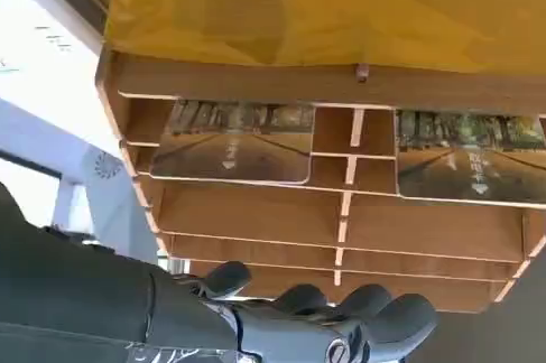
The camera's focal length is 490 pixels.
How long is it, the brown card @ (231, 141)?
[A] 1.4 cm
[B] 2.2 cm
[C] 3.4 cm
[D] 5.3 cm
D
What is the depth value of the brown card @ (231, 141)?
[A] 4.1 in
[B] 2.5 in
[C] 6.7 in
C
